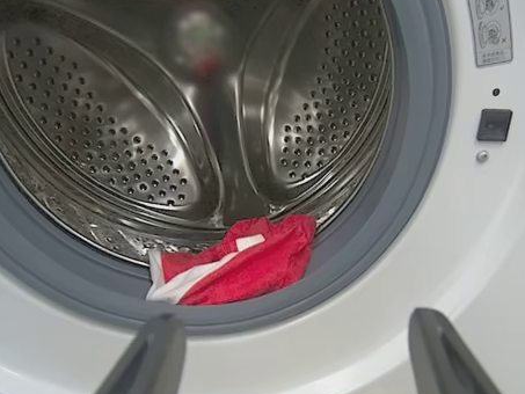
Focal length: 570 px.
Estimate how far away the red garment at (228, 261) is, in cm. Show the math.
Physical size ≈ 12.4 cm
Edge pixels: (152, 276), (310, 247)
Apparent size = √((310 - 152)² + (276 - 247)²) = 161 px
Depth = focal length · physical size / apparent size = 570 · 12.4 / 161 = 43.9 cm
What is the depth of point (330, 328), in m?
0.44
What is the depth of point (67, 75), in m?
0.66
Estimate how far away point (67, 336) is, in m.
0.41
